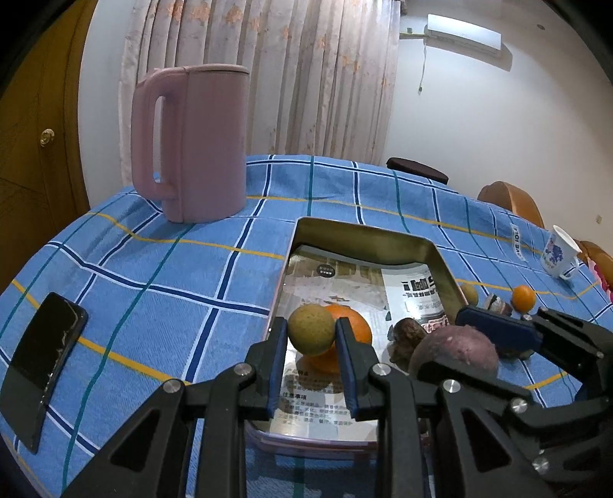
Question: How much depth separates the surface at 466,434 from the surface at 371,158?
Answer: 212.0cm

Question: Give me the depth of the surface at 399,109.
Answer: 202.4cm

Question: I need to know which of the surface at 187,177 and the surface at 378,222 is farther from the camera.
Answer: The surface at 378,222

